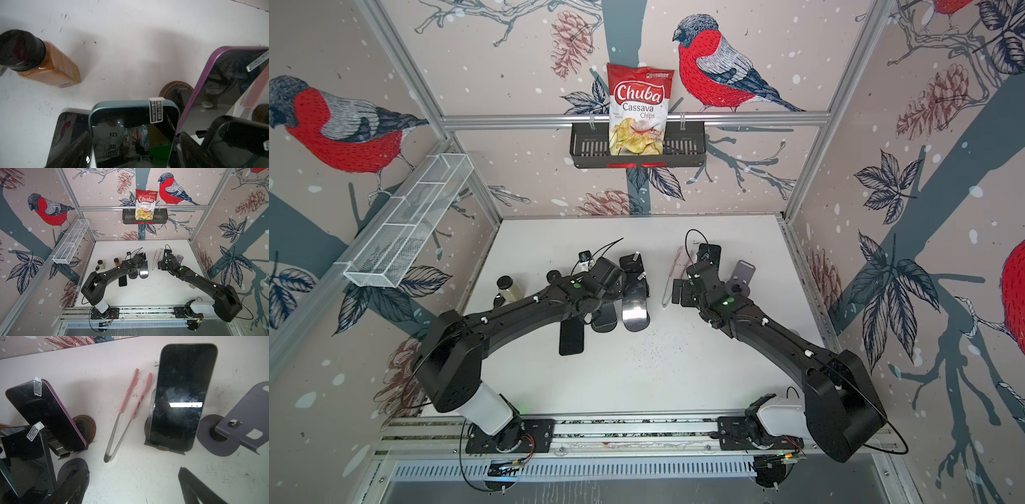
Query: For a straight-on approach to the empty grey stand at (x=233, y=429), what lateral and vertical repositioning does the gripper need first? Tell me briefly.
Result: 0.161 metres right and 0.005 metres up.
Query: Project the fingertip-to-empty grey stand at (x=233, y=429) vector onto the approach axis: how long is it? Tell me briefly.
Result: 0.065 metres more.
